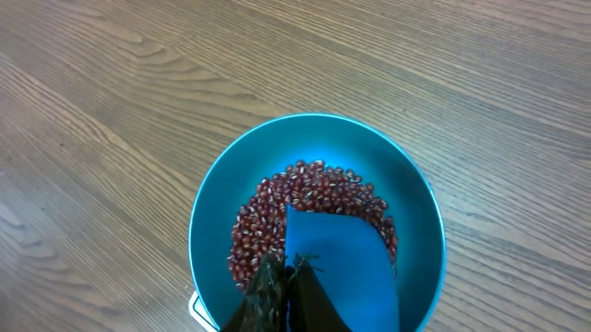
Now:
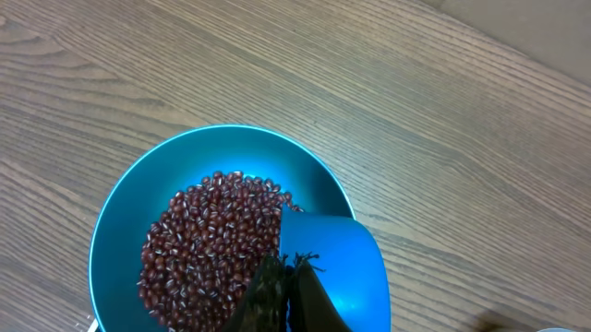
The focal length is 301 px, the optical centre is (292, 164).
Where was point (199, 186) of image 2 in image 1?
[283, 174]
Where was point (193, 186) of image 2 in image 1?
[278, 174]
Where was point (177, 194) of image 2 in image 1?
[263, 180]
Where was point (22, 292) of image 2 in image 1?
[150, 255]
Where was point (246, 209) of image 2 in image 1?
[326, 198]
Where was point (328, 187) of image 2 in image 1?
[410, 178]
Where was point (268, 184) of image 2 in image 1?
[349, 174]
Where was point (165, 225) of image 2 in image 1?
[252, 208]
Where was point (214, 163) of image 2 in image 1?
[297, 151]
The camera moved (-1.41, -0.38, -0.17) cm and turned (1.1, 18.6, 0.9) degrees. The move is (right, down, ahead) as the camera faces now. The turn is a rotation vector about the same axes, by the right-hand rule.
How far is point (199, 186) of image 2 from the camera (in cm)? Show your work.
In image 1: (283, 174)
Lens distortion: small
With the camera's turn undone = (283, 174) rotated by (-1.1, -18.6, -0.9) degrees = (181, 182)
Shift in x = 181 − 199 = -18 px
Pixels from centre = 181 − 292 = -111 px
Depth = (focal length × move right − pixels from centre × move ahead) / shift = (301 × (-1.41) − (-111) × (-0.17)) / (-18) = (-424.41 − 18.87) / (-18) = -443.28 / (-18) = 24.6 cm
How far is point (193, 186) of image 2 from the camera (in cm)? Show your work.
In image 1: (278, 174)
Lens distortion: small
With the camera's turn undone = (278, 174) rotated by (-1.1, -18.6, -0.9) degrees = (175, 182)
Shift in x = 175 − 193 = -18 px
Pixels from centre = 175 − 292 = -117 px
Depth = (focal length × move right − pixels from centre × move ahead) / shift = (301 × (-1.41) − (-117) × (-0.17)) / (-18) = (-424.41 − 19.89) / (-18) = -444.3 / (-18) = 24.7 cm
